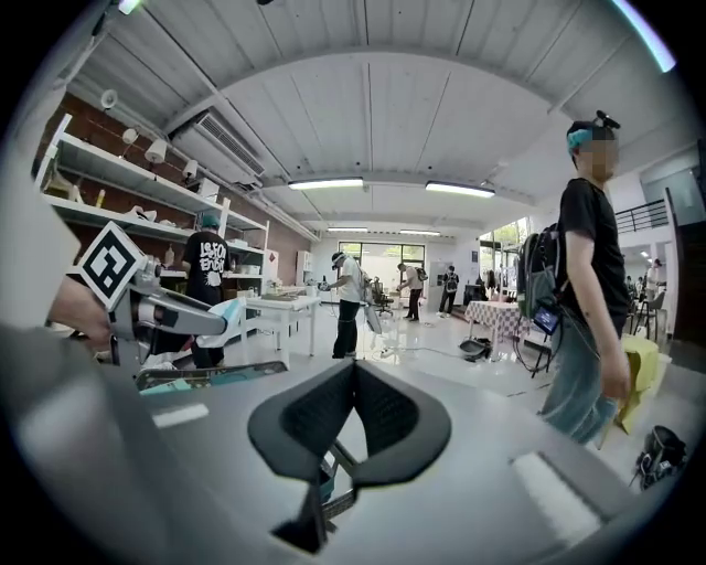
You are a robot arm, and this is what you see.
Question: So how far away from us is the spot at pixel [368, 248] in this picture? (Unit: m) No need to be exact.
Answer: 5.1 metres

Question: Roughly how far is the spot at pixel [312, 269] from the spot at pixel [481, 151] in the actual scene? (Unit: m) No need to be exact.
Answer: 5.1 metres

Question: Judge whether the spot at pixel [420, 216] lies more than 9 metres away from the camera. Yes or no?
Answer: No

